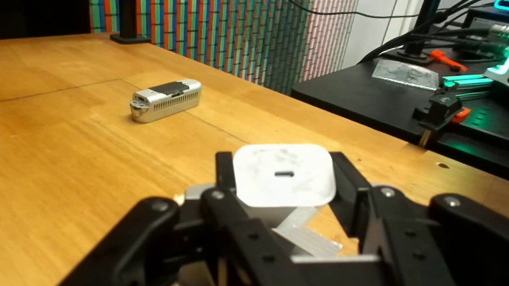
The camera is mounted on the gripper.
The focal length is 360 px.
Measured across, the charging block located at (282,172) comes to 1.7 inches.
